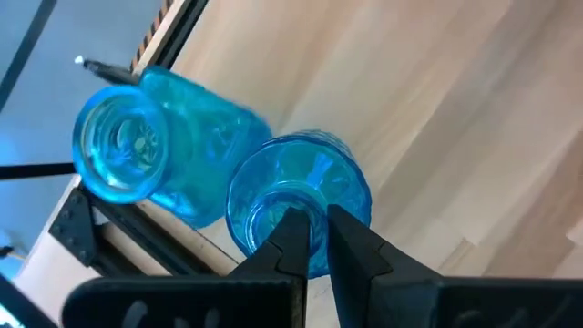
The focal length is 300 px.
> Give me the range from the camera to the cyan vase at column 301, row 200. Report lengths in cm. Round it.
Roughly 10 cm from the viewpoint.
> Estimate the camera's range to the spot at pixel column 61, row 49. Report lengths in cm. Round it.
Depth: 133 cm.
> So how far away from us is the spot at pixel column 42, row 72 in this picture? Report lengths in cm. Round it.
136 cm from the camera.
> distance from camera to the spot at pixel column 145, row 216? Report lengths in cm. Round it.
Somewhere near 29 cm.
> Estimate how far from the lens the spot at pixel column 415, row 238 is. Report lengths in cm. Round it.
Looks like 26 cm.
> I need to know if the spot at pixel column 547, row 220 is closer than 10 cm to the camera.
No.
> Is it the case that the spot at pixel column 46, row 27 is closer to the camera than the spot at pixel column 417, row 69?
No.
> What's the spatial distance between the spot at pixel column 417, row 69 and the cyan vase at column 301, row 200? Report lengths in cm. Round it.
Estimated: 16 cm.
